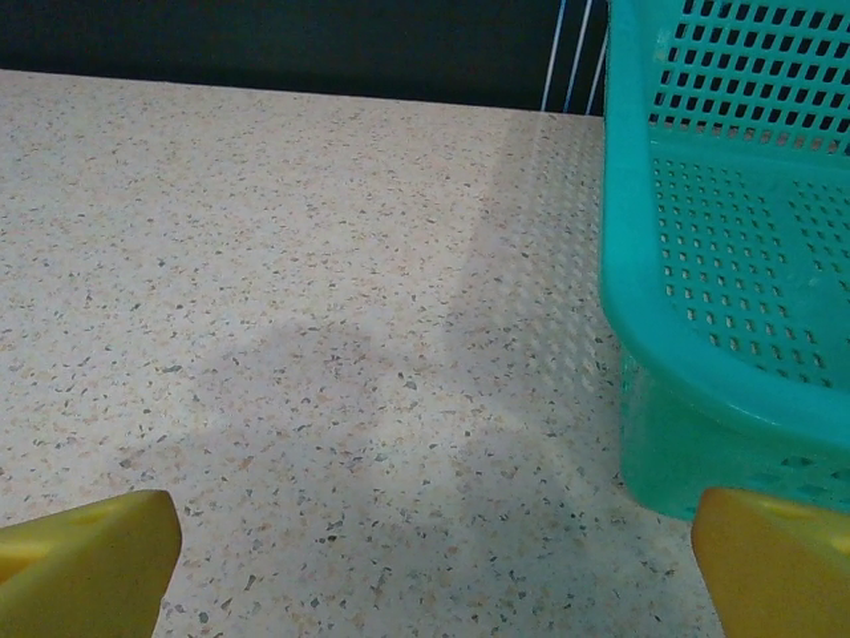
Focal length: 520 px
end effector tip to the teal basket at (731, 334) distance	211 millimetres
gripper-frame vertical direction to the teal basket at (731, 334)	down
